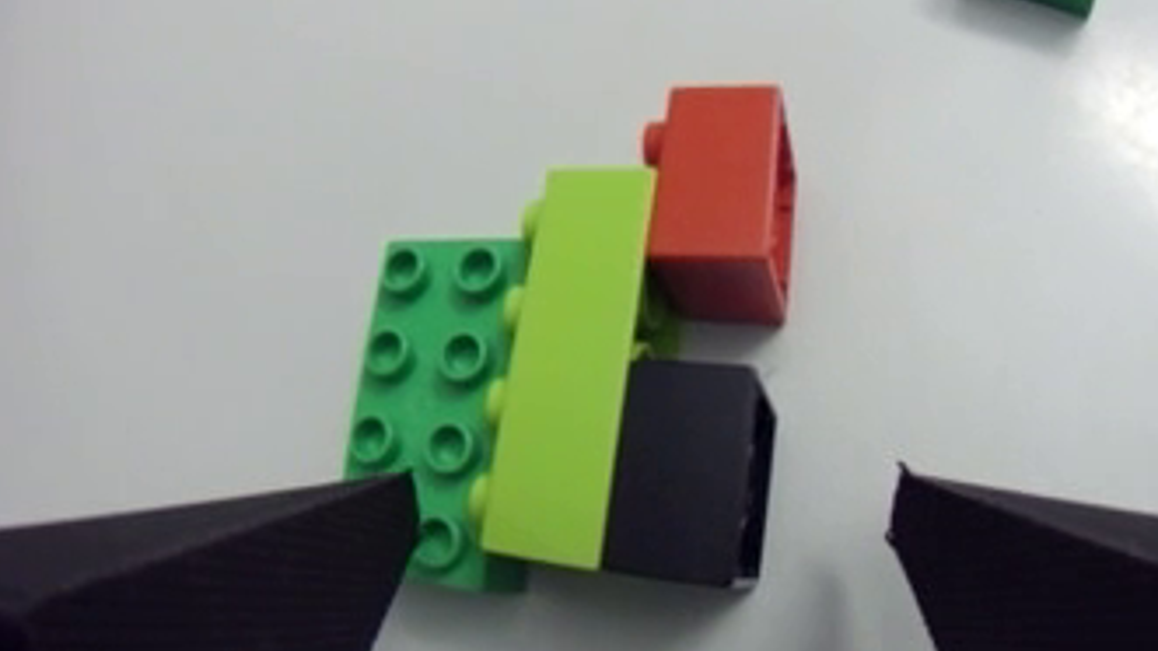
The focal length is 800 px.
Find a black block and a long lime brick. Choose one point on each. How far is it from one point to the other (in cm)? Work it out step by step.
Black block: pixel (690, 488), depth ≈ 10.8 cm
Long lime brick: pixel (558, 404), depth ≈ 11.8 cm
Offset across the image ≈ 2.2 cm
Depth offset = 11.8 - 10.8 = 1.0 cm
Total distance = sqrt(offset across the image^2 + depth offset^2) = sqrt(2.2^2 + 1.0^2) = 2.4 cm
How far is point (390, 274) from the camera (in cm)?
14.3
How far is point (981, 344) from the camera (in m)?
0.14
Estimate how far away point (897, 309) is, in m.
0.14
